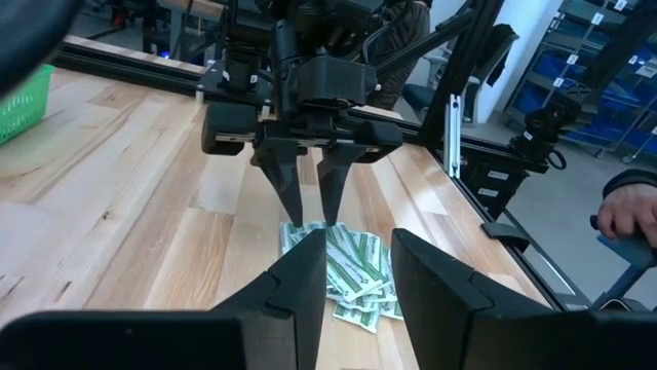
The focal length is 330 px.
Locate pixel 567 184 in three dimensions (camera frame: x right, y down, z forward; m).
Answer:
(2.255, -0.037, 3.142)

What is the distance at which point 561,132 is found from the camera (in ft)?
2.12

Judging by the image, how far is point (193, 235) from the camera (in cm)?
28.2

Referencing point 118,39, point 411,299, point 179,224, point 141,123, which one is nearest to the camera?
point 411,299

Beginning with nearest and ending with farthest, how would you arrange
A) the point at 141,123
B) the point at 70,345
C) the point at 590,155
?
the point at 70,345
the point at 141,123
the point at 590,155

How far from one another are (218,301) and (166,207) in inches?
4.63

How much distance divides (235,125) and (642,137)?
195.41 inches

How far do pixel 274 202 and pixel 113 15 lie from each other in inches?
168.48

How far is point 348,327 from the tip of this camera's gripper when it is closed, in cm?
15.9

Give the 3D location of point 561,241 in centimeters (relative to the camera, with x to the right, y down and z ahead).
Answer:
(150.0, 34.3, 214.6)

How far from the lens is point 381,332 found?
0.25 metres

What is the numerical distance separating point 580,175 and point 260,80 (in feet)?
13.23

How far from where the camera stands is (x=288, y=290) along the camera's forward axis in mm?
66

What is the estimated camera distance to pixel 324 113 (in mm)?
283

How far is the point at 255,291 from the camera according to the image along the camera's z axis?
6.5 cm

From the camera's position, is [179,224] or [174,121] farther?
[174,121]

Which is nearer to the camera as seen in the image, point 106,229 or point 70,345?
point 70,345

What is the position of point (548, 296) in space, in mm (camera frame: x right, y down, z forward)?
(226, 112, 341)

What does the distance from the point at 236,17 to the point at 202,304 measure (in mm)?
405

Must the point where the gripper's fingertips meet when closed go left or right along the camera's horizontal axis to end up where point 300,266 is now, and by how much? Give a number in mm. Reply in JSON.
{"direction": "left", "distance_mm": 17}

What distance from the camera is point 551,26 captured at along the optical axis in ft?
11.64

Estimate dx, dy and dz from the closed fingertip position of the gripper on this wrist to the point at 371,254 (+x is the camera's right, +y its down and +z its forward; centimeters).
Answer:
(2.8, 4.3, 20.6)

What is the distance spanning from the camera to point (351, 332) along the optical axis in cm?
24.2

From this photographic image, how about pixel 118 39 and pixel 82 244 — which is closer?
pixel 82 244

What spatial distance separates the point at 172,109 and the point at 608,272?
2.48m

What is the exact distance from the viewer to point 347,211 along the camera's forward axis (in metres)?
0.38

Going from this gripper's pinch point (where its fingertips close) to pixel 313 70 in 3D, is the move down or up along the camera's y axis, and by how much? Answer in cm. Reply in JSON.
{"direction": "up", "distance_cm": 10.4}
